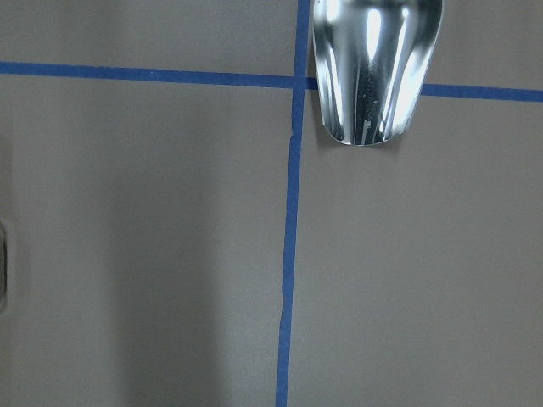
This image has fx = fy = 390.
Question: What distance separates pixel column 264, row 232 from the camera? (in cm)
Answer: ~33.7 cm

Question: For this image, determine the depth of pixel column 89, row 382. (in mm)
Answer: ~343 mm

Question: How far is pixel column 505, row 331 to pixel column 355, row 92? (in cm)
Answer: ~24.8 cm

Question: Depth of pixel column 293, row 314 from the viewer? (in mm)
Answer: ~342 mm

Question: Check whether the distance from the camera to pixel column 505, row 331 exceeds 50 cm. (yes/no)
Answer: no

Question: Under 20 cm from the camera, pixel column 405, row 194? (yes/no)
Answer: no

